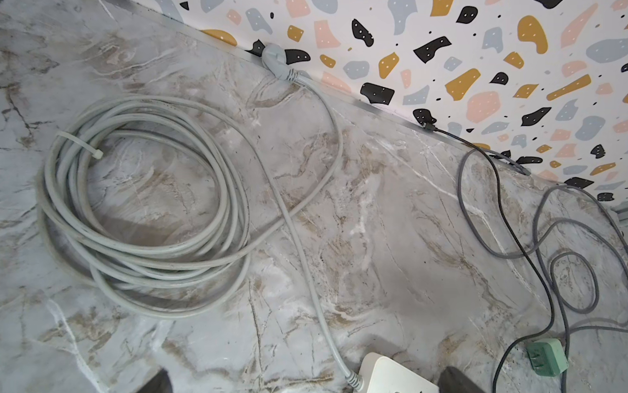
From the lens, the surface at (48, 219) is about 260mm away.
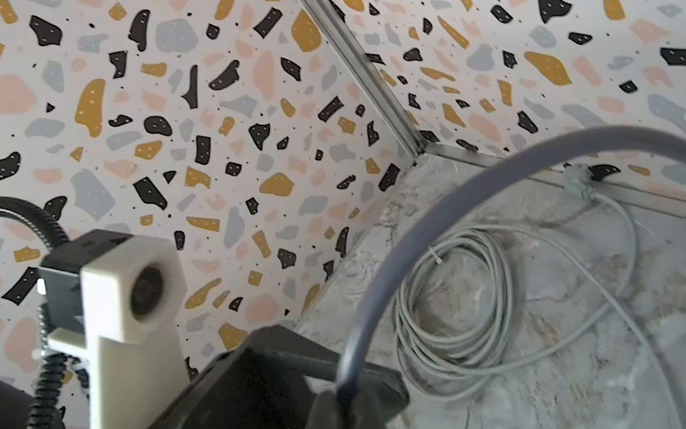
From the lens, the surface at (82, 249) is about 200mm away.
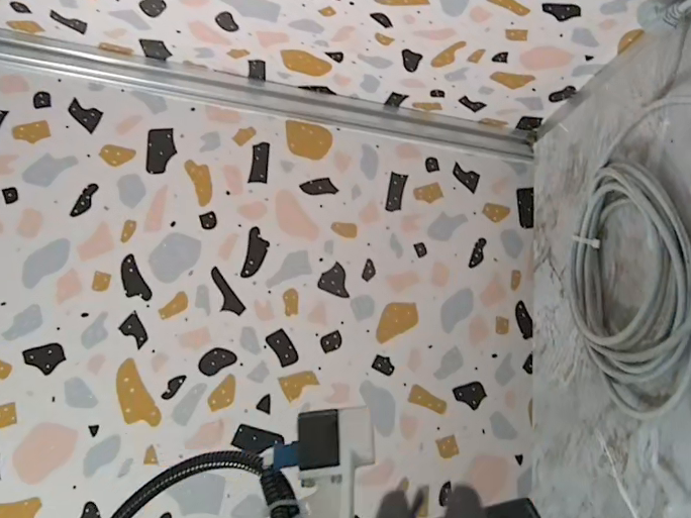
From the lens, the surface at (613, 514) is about 629mm away.
